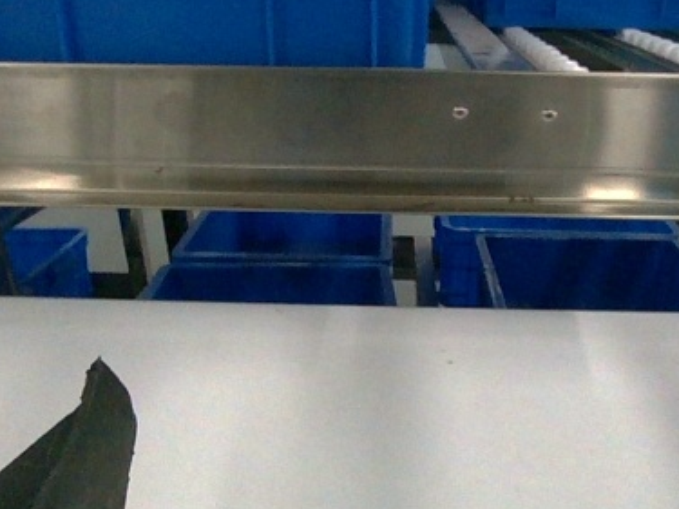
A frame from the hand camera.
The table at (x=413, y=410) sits 46.2 cm from the camera.
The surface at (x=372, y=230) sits 141.1 cm from the camera.
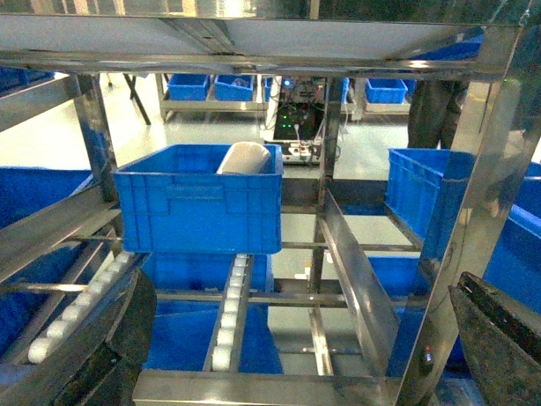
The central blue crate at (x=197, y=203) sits 65.6 cm from the camera.
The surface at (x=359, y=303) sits 57.6 cm from the camera.
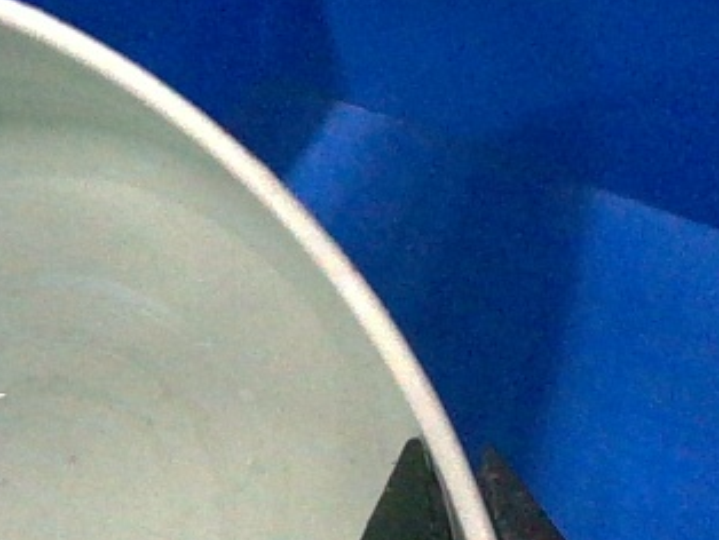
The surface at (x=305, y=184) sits 53.2 cm from the camera.
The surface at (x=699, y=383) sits 46.6 cm from the camera.
